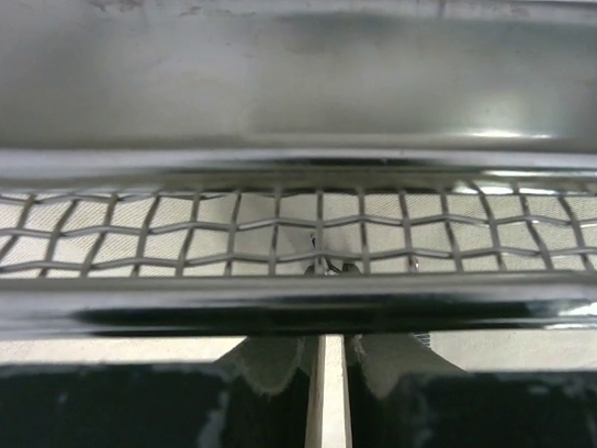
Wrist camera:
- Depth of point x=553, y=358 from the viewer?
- 0.181 m
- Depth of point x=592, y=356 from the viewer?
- 0.179 m
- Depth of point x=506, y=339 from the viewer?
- 0.174 m
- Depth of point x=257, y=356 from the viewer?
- 0.081 m
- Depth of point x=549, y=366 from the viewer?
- 0.184 m
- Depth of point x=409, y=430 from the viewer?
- 0.032 m
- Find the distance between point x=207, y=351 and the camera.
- 0.183 m
